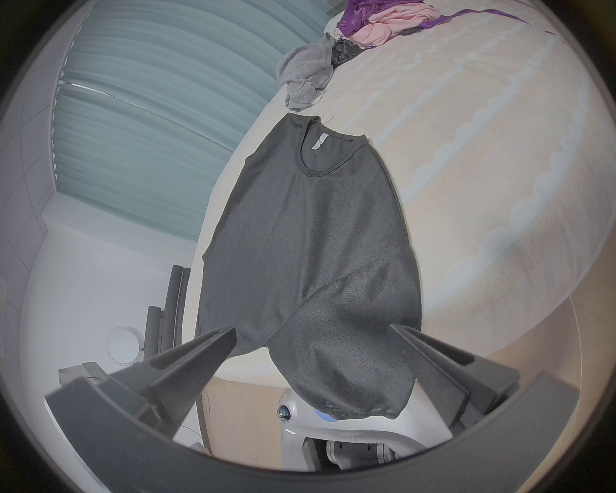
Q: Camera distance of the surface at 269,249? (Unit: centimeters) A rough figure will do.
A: approximately 25 centimeters
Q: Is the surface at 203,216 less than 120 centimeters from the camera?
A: nope
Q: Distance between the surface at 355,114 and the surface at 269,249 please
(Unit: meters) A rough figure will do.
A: approximately 0.24 meters
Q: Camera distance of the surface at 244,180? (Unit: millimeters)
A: approximately 411 millimeters
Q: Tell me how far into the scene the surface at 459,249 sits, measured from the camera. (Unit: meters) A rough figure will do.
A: approximately 0.08 meters
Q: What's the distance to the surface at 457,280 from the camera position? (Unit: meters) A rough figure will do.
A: approximately 0.08 meters
